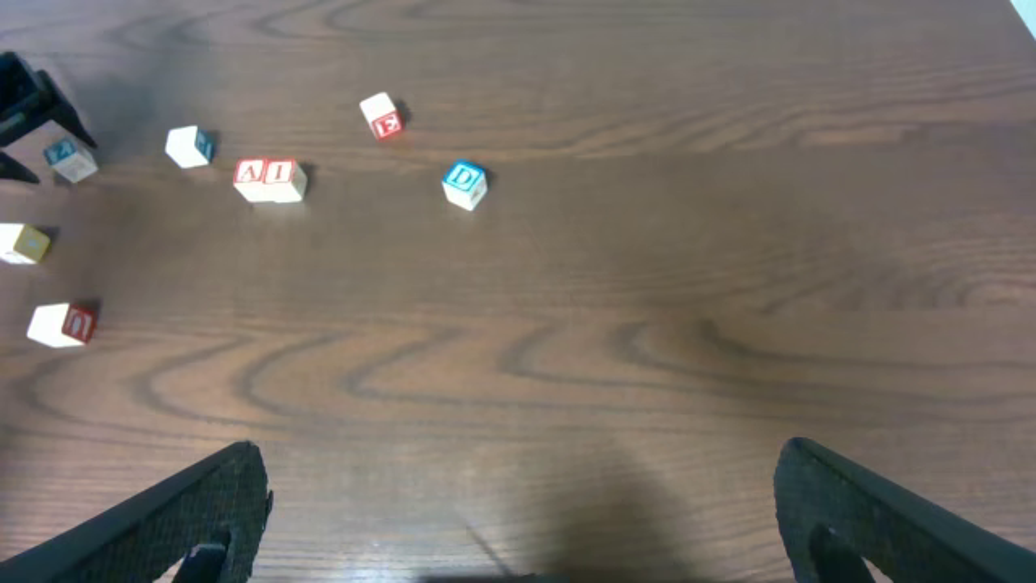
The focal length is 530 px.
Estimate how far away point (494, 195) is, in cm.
51.8
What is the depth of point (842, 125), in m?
0.52
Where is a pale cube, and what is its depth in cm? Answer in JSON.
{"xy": [70, 159], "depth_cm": 54.8}
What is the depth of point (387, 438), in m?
0.43
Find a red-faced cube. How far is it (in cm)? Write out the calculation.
Position in the image: (376, 106)
Endpoints: (372, 96), (392, 135)
Apparent size = √((392 − 372)² + (135 − 96)²) = 44 px
Actual size ≈ 4.3 cm
Distance = focal length × actual size ÷ apparent size = 530 × 4.3 ÷ 44 = 51.8 cm
